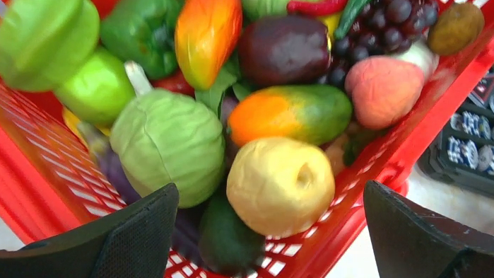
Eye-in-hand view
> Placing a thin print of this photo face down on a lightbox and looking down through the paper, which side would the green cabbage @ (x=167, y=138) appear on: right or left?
Right.
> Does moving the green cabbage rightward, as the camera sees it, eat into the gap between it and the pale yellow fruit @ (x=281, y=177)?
Yes.
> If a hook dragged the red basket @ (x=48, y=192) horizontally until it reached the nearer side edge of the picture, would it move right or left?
Left.
